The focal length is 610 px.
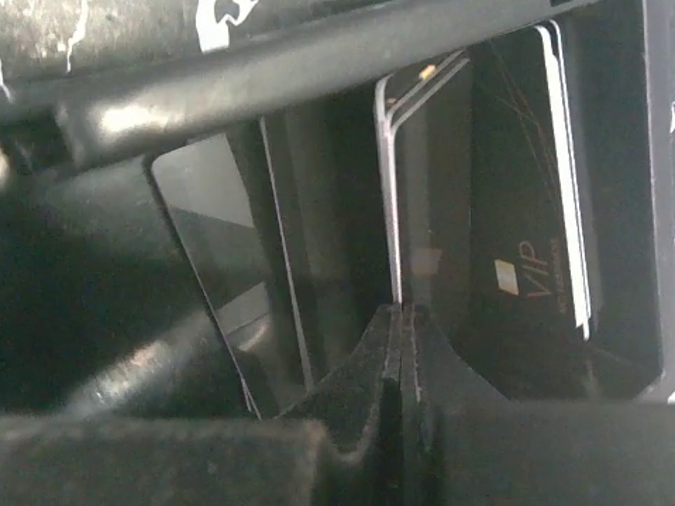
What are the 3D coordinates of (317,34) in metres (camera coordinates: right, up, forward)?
(-0.003, 0.039, 0.108)

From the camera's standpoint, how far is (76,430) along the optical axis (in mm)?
36

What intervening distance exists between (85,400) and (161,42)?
0.086 metres

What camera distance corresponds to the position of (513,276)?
20.6 cm

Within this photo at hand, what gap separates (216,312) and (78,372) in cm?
3.5

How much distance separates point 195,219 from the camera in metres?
0.160

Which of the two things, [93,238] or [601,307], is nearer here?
[93,238]

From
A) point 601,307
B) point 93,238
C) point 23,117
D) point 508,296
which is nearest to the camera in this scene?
point 23,117

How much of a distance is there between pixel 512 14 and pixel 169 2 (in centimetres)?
8.0

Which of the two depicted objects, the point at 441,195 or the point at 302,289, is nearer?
the point at 302,289

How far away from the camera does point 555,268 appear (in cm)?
19.0

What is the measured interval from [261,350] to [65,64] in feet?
0.283

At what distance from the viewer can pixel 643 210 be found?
16.9 cm

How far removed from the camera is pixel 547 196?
7.19 inches

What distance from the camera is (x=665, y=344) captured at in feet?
0.601

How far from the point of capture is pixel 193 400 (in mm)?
166

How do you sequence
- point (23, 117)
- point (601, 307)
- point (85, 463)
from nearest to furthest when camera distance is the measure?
point (85, 463) → point (23, 117) → point (601, 307)

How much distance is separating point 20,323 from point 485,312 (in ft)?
0.484

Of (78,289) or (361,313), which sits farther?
(361,313)

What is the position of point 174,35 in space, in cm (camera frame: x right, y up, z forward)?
(-3.9, 5.2, 15.1)

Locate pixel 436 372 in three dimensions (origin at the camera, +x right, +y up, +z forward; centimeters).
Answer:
(1.6, -1.9, 9.6)

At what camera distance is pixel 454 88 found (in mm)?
191

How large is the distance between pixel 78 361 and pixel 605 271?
0.491 ft
